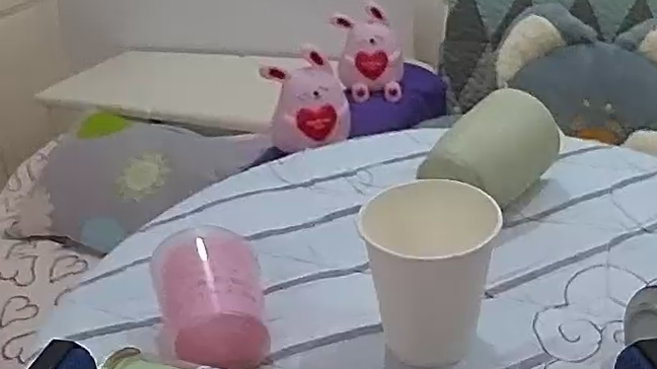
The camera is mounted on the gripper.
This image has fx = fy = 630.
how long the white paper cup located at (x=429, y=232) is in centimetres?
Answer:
Roughly 10.0 cm
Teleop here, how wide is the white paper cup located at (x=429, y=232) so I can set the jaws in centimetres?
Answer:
Roughly 5.9 cm
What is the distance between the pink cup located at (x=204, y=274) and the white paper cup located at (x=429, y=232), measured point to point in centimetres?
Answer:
Roughly 12.6 cm
